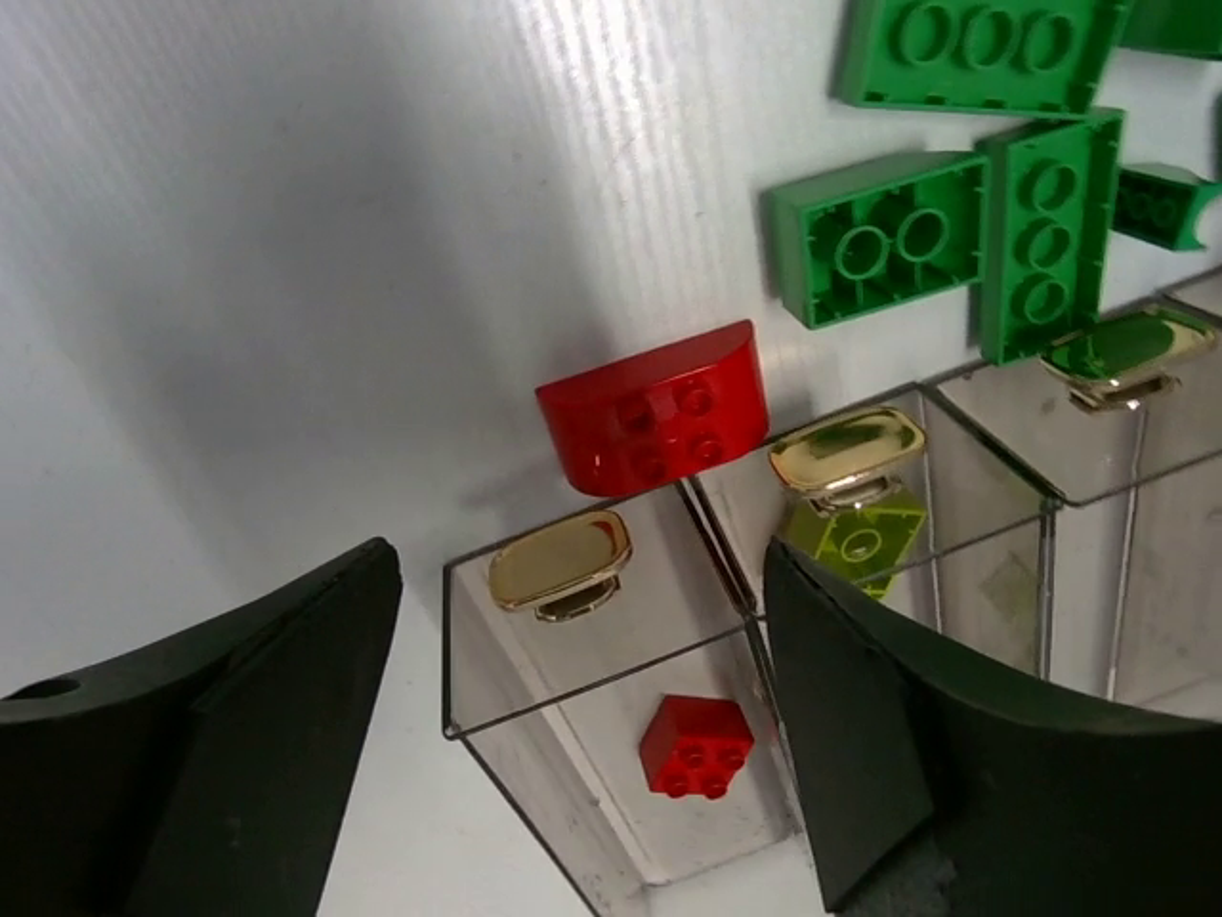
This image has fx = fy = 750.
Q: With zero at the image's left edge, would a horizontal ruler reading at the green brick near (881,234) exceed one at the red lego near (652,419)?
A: yes
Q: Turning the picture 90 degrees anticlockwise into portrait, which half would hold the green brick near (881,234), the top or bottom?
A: top
